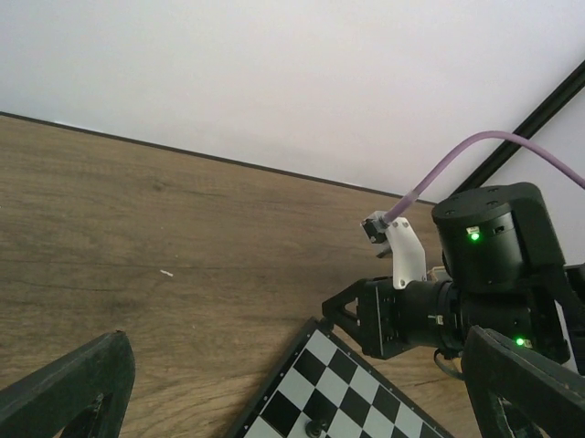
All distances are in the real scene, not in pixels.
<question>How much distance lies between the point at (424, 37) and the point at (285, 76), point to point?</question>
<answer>24 cm</answer>
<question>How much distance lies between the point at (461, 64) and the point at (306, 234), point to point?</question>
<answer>43 cm</answer>
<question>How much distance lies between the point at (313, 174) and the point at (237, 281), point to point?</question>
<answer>37 cm</answer>
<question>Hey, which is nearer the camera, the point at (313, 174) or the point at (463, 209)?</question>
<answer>the point at (463, 209)</answer>
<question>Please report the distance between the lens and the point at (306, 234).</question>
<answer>58 cm</answer>
